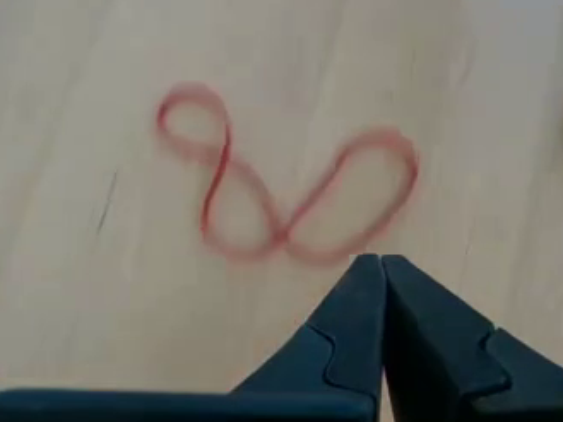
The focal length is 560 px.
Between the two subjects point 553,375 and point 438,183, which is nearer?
point 553,375

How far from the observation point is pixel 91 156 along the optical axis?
217 mm

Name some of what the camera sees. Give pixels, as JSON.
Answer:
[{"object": "red band", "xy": [281, 233]}]

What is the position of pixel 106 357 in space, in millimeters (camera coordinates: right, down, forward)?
(-63, 53, 206)

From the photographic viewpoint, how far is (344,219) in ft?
0.715

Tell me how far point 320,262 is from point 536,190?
0.095 m

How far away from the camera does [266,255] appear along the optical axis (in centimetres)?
21.5

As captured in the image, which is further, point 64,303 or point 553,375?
point 64,303

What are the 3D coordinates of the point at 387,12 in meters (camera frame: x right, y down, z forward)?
(0.046, -0.085, 0.232)

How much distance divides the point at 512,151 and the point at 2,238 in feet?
0.667

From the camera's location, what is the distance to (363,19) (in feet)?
0.759

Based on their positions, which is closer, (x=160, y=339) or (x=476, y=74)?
(x=160, y=339)

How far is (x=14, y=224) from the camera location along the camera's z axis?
0.212 m

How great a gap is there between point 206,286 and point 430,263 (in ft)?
0.286

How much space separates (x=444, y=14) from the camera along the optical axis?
9.19 inches

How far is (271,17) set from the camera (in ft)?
0.753

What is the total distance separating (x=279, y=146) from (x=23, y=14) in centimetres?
11.7

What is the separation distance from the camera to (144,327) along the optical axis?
20.9cm
